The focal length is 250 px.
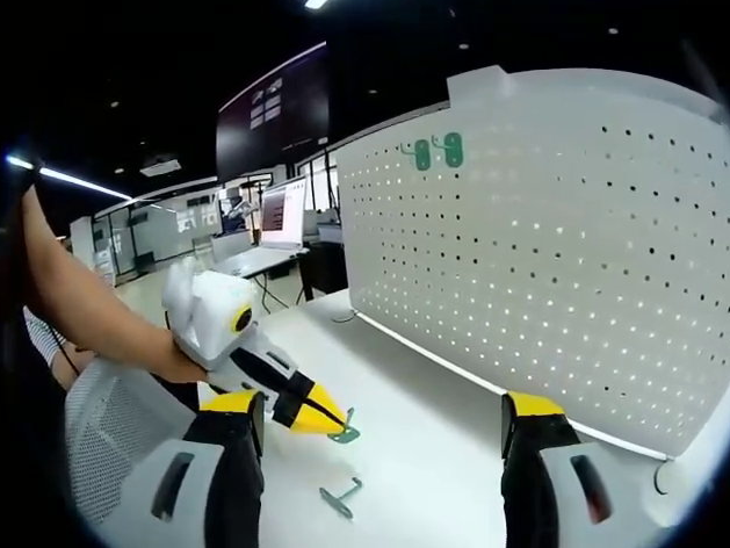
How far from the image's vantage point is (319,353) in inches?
16.99

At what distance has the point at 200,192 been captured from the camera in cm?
458.0

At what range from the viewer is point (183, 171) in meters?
4.118

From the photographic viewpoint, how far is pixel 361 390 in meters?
0.331

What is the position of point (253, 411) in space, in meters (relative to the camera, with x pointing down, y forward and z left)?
(0.058, 0.084, 0.048)

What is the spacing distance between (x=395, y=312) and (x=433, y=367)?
123 millimetres

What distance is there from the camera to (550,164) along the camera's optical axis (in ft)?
0.550

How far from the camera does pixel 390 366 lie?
0.378 metres

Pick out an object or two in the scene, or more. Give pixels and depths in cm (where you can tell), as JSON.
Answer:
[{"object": "white bench", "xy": [421, 460], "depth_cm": 20.5}, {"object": "green hook", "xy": [344, 437]}]

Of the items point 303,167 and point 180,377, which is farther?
point 303,167

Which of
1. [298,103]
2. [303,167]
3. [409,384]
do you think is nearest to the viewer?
[409,384]

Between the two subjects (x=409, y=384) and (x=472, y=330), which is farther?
(x=409, y=384)

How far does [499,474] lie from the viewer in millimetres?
162

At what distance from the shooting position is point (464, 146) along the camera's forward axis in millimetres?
243

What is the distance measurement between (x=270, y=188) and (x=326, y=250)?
1.682 metres

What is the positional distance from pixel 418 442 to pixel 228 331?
0.766 ft

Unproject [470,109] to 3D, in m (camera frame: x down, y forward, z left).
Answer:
(-0.192, 0.218, -0.118)

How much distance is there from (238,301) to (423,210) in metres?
0.261
